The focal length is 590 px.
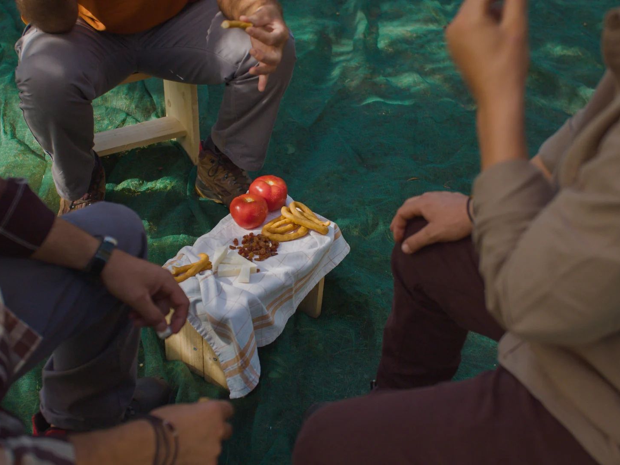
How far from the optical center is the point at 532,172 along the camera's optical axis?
3.39 feet

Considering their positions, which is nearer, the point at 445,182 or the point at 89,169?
the point at 89,169

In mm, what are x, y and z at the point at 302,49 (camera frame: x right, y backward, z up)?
(-58, -4134, 1284)

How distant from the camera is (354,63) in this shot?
13.6 ft

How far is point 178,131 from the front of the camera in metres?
3.16

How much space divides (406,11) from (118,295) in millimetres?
3985

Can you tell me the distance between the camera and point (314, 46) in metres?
4.16

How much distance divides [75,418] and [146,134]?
6.03 feet

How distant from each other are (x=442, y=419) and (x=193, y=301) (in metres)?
1.04

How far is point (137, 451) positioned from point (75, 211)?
78cm

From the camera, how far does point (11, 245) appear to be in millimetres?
1309

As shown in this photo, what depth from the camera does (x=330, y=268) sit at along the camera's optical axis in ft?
7.85

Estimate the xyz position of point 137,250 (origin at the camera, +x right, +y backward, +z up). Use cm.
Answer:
(-46, -155, -5)

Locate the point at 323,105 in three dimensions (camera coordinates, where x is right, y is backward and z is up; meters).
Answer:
(0.09, -3.76, 0.81)

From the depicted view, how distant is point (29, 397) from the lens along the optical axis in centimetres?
202

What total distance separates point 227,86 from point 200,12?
0.38 m

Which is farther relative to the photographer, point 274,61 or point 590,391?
point 274,61

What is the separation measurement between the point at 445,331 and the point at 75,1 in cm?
205

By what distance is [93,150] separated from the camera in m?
2.90

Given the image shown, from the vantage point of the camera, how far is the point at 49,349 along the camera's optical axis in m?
1.32

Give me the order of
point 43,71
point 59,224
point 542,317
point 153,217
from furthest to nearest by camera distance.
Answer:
1. point 153,217
2. point 43,71
3. point 59,224
4. point 542,317

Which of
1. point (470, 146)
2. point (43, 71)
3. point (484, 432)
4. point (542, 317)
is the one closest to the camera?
point (542, 317)

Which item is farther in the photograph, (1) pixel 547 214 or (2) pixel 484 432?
(2) pixel 484 432
